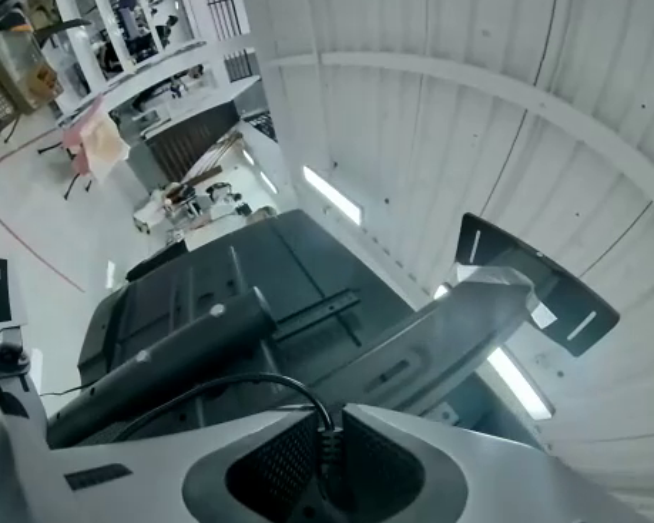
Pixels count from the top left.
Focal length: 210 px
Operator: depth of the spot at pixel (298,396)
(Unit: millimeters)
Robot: approx. 159 mm
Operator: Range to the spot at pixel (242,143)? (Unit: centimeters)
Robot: approx. 614 cm
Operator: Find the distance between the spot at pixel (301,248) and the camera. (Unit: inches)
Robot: approx. 20 in
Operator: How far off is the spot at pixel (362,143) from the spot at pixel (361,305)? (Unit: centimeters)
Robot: approx. 225 cm
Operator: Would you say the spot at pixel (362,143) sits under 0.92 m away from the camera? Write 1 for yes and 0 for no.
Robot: 0
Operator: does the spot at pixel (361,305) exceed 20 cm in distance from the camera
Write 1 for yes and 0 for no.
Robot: 1
